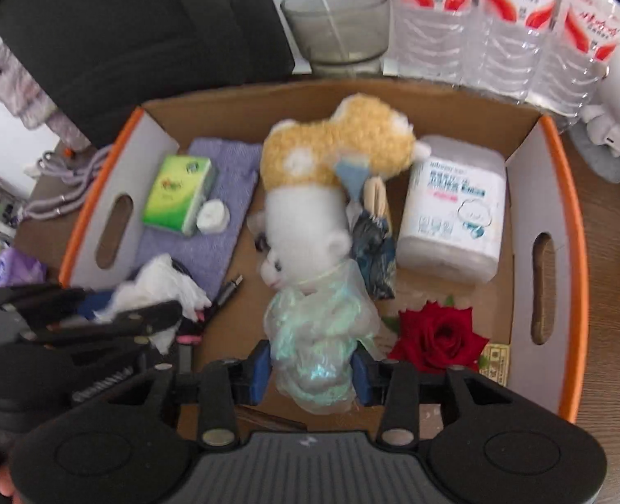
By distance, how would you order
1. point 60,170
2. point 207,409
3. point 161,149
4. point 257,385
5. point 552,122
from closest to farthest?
1. point 207,409
2. point 257,385
3. point 552,122
4. point 161,149
5. point 60,170

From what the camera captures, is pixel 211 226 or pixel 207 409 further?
pixel 211 226

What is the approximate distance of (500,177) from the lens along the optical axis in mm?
158

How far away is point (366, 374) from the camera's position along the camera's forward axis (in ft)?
0.318

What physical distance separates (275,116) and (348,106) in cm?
6.9

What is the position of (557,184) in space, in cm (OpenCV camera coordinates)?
(14.3, -4.3, 13.1)

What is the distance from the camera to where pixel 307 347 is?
0.394 feet

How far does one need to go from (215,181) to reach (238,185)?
0.025 metres

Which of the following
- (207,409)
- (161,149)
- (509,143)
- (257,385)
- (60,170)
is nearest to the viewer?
(207,409)

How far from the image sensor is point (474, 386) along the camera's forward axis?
7.4cm

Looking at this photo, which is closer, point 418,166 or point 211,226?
point 418,166

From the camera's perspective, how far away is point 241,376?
9.2 cm

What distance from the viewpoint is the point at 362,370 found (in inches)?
3.97

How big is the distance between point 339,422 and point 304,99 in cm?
21.4

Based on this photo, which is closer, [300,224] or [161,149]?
[300,224]

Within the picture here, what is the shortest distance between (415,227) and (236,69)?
0.174 meters

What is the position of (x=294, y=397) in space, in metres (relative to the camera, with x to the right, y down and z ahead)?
(-0.007, 0.063, 0.123)

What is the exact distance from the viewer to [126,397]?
6.6 cm

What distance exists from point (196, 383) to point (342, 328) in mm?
63

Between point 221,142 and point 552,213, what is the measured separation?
0.255 m

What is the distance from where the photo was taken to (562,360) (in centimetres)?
10.3

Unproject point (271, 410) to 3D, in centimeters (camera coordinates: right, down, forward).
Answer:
(-2.6, 10.2, 17.8)

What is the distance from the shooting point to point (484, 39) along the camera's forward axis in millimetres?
157
